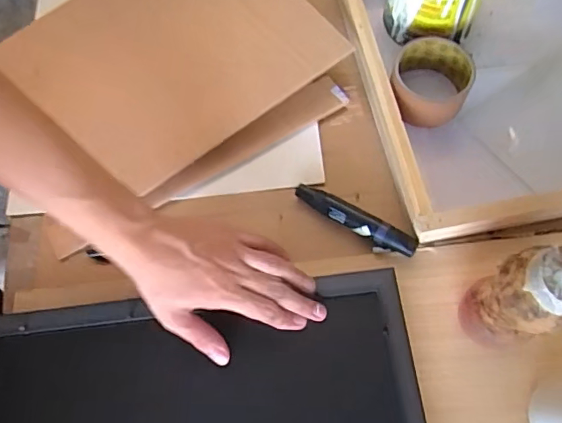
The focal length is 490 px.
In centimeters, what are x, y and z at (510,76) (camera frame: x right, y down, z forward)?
(26.2, -15.4, 55.6)

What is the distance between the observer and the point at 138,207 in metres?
0.409

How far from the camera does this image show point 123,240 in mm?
398

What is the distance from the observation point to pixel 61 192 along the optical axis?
37.7 centimetres

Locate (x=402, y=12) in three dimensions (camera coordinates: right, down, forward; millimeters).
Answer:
(137, -223, 548)

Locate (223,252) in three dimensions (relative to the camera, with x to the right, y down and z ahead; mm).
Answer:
(-49, 35, 418)

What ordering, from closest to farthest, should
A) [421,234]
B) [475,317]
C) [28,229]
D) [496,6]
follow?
[475,317] → [421,234] → [28,229] → [496,6]

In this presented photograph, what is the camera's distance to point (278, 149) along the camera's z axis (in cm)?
53.6

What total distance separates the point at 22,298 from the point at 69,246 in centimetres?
6.7

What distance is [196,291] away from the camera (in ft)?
1.325

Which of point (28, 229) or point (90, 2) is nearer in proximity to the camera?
point (28, 229)

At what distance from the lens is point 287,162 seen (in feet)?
1.734

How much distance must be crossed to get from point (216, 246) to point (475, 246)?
0.832 ft

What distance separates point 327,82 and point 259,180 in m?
0.143

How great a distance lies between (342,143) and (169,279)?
0.251 m

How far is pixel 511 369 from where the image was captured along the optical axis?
432mm

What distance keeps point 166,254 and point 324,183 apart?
19.2 centimetres

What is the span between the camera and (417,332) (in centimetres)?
45.8

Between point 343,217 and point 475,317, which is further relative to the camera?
point 343,217

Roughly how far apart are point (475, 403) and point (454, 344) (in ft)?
0.171

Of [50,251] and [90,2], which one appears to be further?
[90,2]

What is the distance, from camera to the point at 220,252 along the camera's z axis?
1.370 feet

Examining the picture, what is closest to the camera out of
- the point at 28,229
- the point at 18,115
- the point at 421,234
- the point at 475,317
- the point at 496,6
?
the point at 18,115
